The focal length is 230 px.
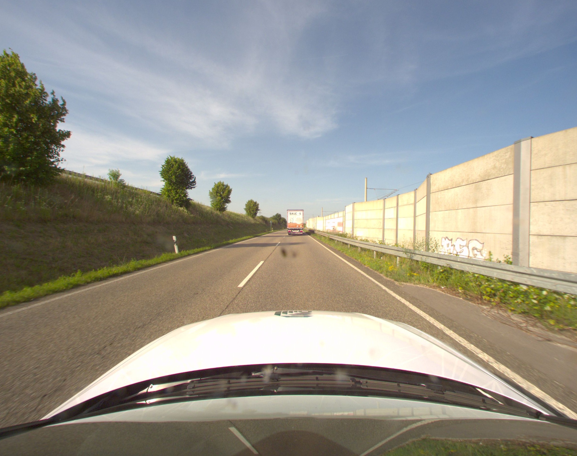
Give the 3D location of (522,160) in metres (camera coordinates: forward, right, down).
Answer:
(7.27, 7.53, -2.15)

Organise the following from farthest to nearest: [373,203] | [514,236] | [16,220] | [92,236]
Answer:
[373,203]
[92,236]
[16,220]
[514,236]

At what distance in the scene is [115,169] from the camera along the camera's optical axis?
19728mm

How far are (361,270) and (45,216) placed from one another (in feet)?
44.5

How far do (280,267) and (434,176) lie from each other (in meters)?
9.70

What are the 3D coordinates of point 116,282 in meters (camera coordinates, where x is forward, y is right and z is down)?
(6.02, -4.48, 1.40)

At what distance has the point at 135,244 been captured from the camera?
12920mm

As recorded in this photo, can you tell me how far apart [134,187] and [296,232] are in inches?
875

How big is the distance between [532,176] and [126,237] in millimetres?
17922

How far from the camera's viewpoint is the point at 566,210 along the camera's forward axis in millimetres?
6405

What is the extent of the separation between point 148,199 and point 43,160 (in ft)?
31.1

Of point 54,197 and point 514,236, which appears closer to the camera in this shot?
point 514,236

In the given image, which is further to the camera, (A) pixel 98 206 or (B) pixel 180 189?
(B) pixel 180 189

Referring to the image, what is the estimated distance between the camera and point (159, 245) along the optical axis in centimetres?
1463

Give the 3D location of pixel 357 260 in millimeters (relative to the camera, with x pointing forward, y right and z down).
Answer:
(9881, 2978, 1398)

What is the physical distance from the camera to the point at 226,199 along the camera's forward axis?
42053 millimetres

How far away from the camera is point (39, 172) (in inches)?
449

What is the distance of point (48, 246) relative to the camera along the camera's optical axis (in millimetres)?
8744

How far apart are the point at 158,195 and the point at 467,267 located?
2606cm

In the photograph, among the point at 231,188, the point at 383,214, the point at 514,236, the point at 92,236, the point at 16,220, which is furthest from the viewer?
the point at 231,188

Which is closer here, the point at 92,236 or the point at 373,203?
the point at 92,236

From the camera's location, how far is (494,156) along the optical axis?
8.34 metres

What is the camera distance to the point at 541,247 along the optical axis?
6882 millimetres
